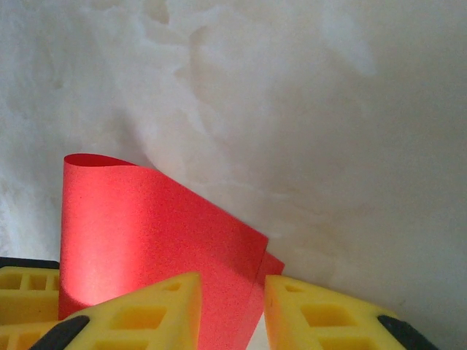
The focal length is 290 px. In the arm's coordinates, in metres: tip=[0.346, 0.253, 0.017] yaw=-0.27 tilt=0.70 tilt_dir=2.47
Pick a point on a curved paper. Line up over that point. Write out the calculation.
Curved paper: at (139, 227)
Where the gripper would land: (243, 280)
Error right in the picture ≈ -0.044 m
Error up in the picture ≈ 0.012 m
Picture right, in the arm's axes = (cos(yaw), sin(yaw)) = (cos(-0.27), sin(-0.27)) = (0.964, -0.267)
Picture up, in the arm's axes = (-sin(yaw), cos(yaw)) = (0.267, 0.964)
Move = error right × picture right + error up × picture up = -0.044 × (0.964, -0.267) + 0.012 × (0.267, 0.964) = (-0.039, 0.023) m
Target = tip + move = (0.346, 0.253) + (-0.039, 0.023) = (0.307, 0.276) m
Distance to move = √((-0.039)² + 0.023²) = 0.045 m
Already lined up (within 0.02 m)? 0.045 ≥ 0.02, so no
